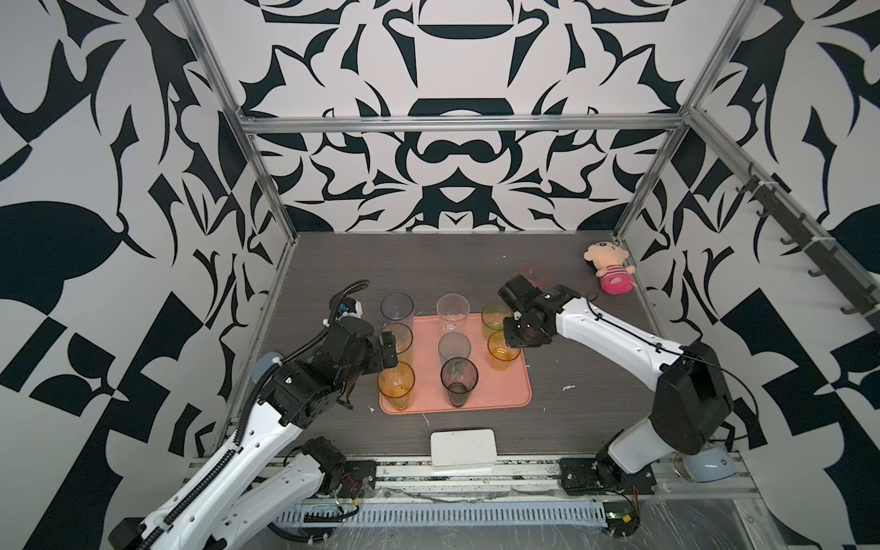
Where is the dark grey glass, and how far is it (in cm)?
(459, 379), 85.9 cm
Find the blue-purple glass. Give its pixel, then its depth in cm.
(396, 306), 88.0 cm
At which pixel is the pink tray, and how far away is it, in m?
(453, 369), 0.792 m
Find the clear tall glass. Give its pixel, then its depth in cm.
(451, 309), 88.2 cm
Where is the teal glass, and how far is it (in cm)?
(451, 344), 84.4 cm
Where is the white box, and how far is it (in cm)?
(453, 448), 75.3 cm
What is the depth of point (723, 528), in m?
0.706
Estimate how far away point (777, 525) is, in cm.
70.5
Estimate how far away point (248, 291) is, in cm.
103.3
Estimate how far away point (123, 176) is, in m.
0.615
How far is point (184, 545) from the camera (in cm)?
39.0
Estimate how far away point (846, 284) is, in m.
0.558
